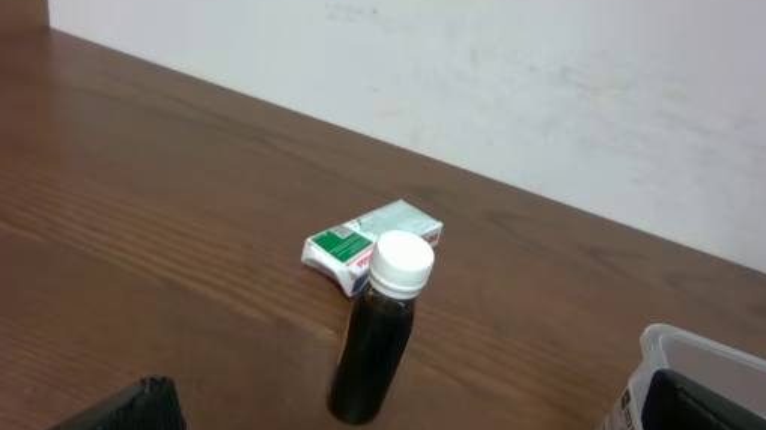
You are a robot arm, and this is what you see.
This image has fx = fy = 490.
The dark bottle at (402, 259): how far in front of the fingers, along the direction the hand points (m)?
0.13 meters
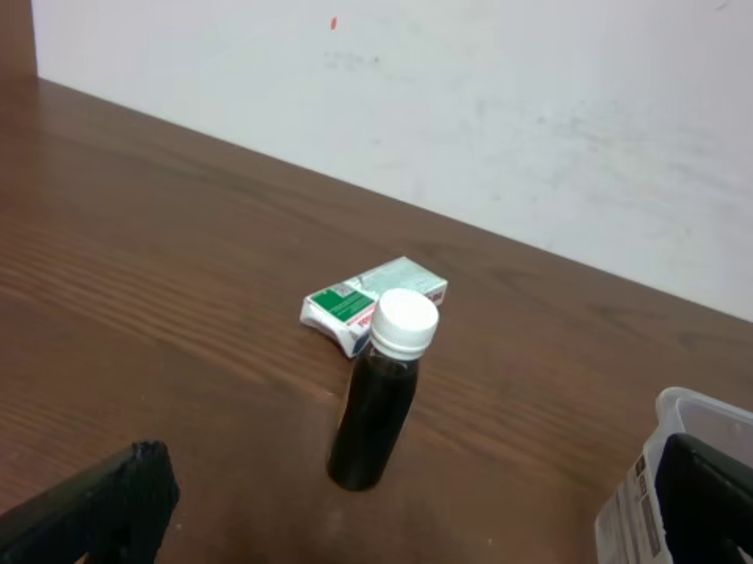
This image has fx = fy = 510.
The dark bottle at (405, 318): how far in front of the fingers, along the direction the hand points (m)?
0.13 meters
